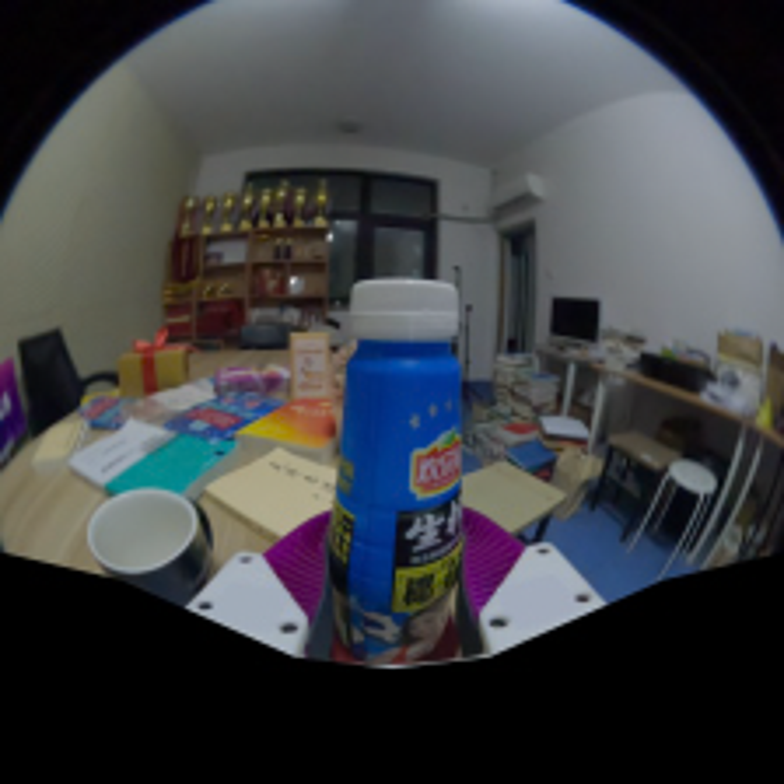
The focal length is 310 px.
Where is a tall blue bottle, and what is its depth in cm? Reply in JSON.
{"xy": [400, 456], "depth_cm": 8.4}
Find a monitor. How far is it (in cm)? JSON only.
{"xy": [579, 320], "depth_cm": 217.4}
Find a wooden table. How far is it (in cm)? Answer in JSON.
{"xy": [229, 523], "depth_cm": 25.3}
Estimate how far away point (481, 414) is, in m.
2.381
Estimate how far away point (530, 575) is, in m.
0.076
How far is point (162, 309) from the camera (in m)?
2.471
